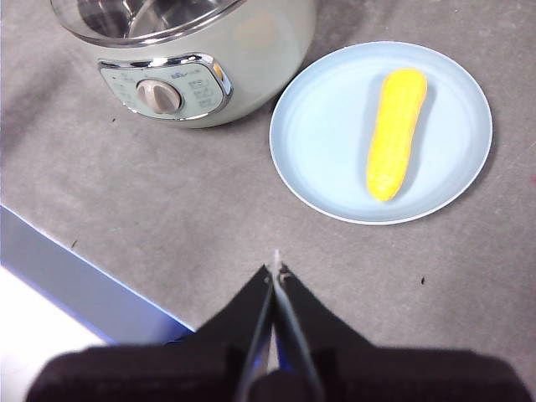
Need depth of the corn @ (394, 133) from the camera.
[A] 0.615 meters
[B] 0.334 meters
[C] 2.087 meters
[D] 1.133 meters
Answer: B
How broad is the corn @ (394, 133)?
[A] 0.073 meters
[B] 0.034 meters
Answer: B
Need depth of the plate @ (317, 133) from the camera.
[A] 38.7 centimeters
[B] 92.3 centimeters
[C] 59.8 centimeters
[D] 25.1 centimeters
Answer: A
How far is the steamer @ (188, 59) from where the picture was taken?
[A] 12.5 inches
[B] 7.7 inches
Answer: A
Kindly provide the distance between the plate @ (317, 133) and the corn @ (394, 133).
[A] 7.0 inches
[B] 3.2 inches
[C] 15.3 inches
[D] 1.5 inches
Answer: B
